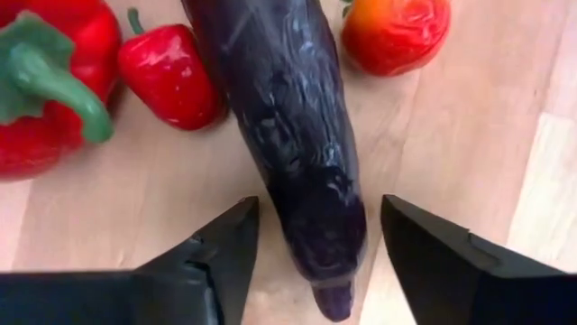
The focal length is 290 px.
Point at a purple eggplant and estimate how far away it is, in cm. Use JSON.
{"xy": [292, 126], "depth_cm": 8.1}
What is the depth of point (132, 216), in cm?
11.9
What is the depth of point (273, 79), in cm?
7.9
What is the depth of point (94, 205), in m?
0.119
